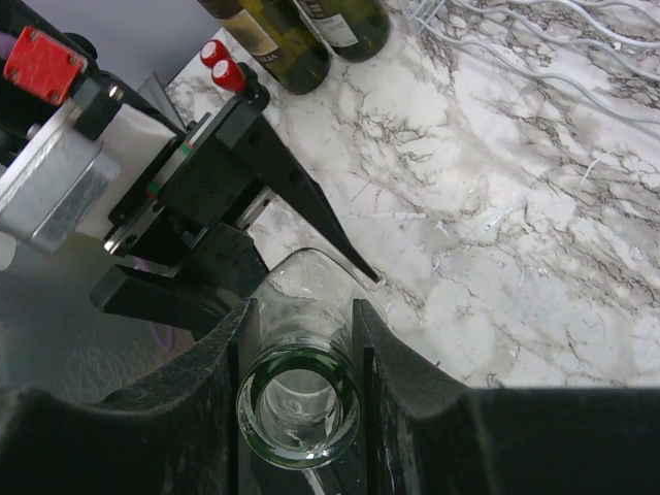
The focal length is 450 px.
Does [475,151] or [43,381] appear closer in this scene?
[475,151]

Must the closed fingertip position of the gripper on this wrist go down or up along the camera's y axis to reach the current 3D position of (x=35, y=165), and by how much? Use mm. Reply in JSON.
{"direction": "up", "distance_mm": 47}

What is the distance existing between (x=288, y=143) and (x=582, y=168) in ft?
1.058

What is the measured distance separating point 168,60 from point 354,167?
1.407 feet

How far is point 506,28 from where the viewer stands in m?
0.455

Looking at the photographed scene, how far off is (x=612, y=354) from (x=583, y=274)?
6.5 centimetres

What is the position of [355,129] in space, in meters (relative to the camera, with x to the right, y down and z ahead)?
(0.029, -0.134, 0.511)

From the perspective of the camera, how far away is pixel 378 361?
92 millimetres

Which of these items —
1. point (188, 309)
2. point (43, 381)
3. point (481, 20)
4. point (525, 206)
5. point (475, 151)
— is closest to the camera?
point (188, 309)

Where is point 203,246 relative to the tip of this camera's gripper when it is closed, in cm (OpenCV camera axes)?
(-6.2, -2.0, 9.6)

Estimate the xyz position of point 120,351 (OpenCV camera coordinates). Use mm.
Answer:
(-281, 139, 593)

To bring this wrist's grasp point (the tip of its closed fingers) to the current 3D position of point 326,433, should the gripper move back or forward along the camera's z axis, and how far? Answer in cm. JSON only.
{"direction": "back", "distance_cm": 4.3}

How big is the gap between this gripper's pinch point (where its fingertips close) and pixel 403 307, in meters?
0.293

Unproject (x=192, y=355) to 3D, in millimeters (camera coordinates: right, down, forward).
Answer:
(-30, 23, 96)

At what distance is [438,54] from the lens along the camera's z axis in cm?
48.6

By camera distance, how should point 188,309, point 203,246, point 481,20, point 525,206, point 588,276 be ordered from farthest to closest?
point 481,20
point 525,206
point 588,276
point 203,246
point 188,309

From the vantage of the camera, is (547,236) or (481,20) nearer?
(547,236)

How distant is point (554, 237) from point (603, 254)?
39 millimetres

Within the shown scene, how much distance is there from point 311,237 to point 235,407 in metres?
0.397

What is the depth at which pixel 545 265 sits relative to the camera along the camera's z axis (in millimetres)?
380

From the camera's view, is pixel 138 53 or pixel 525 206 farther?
pixel 138 53

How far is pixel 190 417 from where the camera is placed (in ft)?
0.234

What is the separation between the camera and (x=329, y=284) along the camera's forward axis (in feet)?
0.546

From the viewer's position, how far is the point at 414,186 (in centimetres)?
45.8

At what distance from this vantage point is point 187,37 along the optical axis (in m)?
0.713

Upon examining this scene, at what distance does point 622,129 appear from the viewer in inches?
14.95

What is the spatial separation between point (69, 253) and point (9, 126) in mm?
570
